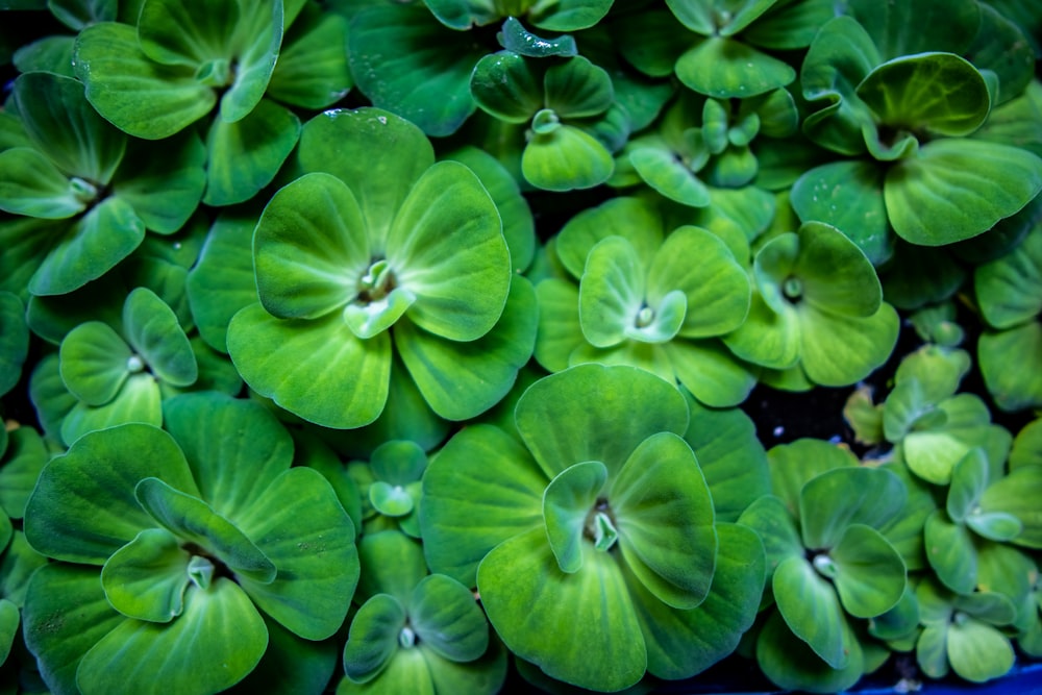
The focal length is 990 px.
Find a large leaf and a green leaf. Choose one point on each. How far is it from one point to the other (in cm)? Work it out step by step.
Large leaf: pixel (665, 520), depth ~ 27.9 cm
Green leaf: pixel (451, 253), depth ~ 28.9 cm
Difference across the image ~ 9.8 cm
Depth difference = 28.9 - 27.9 = 1.0 cm
Straight-line distance = sqrt(difference across the image**2 + depth difference**2) = sqrt(9.8**2 + 1.0**2) = 9.9 cm
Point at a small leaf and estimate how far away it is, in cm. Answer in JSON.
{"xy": [148, 577], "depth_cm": 28.2}
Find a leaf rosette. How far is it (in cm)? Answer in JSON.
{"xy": [380, 280], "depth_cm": 29.4}
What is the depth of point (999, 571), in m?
0.33
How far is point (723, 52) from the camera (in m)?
0.31
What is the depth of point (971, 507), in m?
0.33
